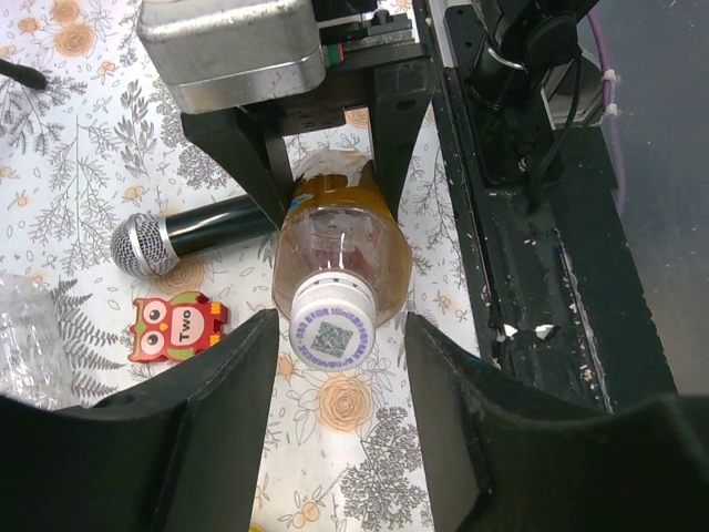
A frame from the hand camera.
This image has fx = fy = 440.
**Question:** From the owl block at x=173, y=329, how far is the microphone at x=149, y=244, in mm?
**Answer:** Estimated: 66 mm.

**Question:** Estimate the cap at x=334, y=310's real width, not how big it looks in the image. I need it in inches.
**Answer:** I'd estimate 1.1 in.

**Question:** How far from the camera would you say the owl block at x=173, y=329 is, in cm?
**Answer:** It's about 32.6 cm away.

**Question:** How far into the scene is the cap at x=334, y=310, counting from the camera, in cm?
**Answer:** Estimated at 14.0 cm.

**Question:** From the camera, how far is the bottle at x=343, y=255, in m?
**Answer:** 0.167 m, roughly.

